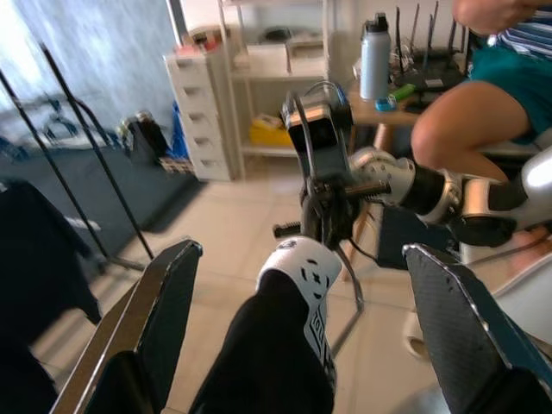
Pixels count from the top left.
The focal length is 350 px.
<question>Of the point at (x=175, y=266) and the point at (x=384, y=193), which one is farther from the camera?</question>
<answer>point at (x=384, y=193)</answer>
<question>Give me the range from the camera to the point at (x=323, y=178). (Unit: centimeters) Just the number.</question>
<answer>35.8</answer>
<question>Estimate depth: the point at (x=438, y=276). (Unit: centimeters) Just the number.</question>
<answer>8.9</answer>
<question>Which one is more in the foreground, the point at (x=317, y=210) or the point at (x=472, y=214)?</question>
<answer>point at (x=317, y=210)</answer>
